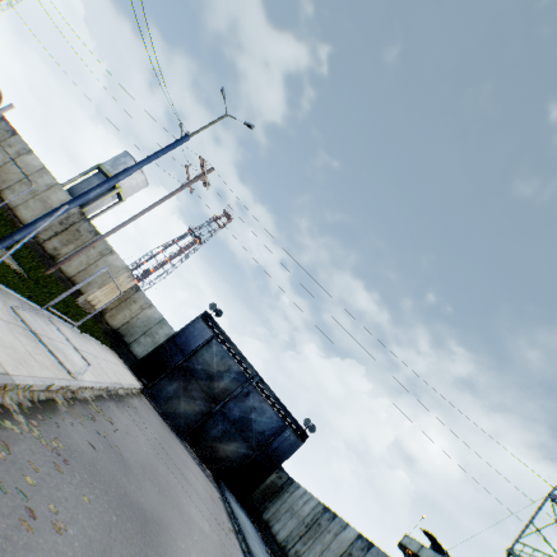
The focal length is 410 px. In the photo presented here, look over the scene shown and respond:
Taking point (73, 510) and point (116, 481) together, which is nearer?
point (73, 510)

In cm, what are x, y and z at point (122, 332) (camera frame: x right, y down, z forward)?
(-987, 355, 2599)

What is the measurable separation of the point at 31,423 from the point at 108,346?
1921cm

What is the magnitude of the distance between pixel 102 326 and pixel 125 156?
80.6ft

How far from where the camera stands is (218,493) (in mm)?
20040

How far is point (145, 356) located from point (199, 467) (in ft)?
26.3

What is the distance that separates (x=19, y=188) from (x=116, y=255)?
6342mm

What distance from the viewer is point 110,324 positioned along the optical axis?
25.9m

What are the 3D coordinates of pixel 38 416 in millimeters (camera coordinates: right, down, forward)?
(-3532, 2062, 5970)

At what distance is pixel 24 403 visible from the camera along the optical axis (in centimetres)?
586

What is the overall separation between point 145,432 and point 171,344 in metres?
12.9

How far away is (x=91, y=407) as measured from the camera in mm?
9385

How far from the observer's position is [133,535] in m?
5.66

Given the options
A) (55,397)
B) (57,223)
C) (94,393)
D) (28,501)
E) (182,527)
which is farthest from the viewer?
(57,223)

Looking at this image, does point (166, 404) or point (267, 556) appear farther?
point (166, 404)

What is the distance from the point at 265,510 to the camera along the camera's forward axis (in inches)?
941

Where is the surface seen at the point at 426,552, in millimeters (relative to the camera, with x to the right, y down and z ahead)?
(9229, 17223, 23918)

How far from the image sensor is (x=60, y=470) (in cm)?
516

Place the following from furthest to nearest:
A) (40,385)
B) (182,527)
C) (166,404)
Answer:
1. (166,404)
2. (182,527)
3. (40,385)

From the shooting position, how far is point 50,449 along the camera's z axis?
541 centimetres

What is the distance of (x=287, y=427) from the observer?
26.7 metres

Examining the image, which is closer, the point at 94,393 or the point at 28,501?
the point at 28,501

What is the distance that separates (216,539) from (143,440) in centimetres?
362
